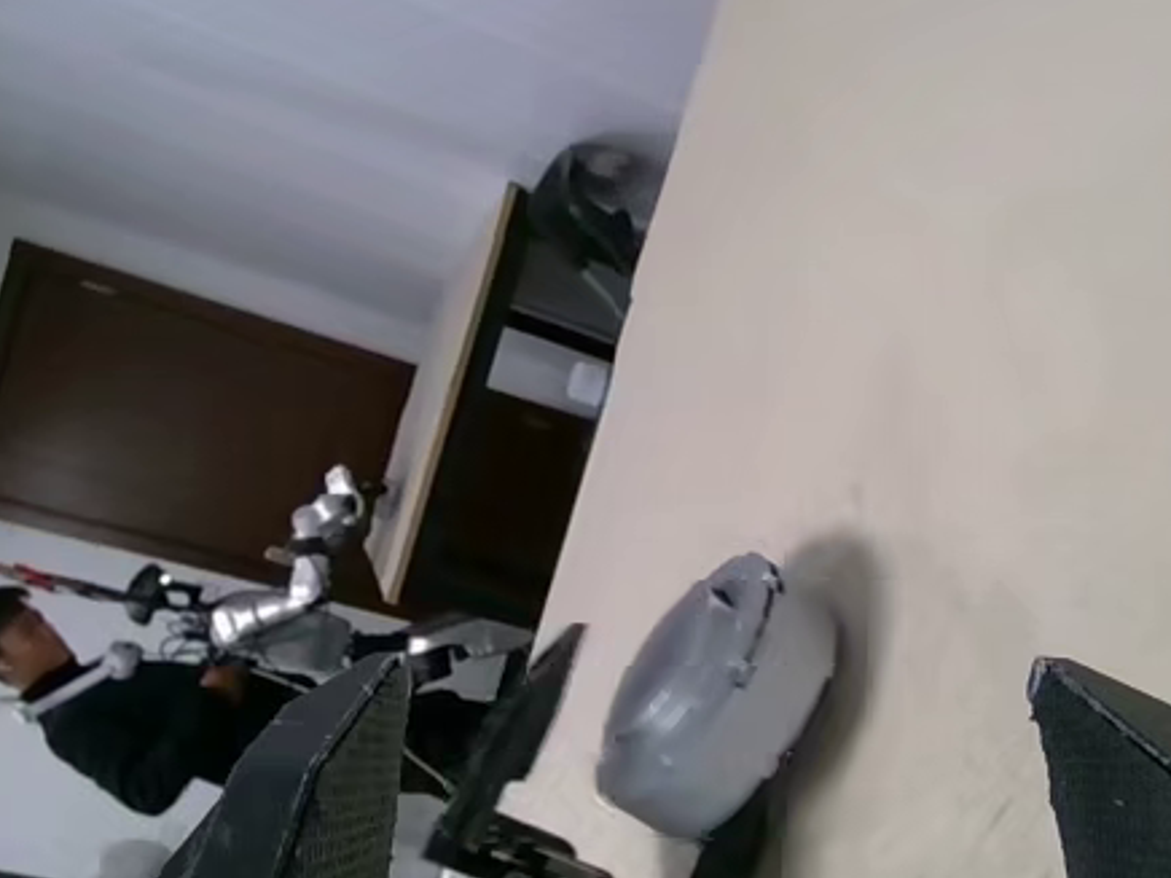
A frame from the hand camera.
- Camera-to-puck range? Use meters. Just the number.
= 0.320
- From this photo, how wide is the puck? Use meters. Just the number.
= 0.087
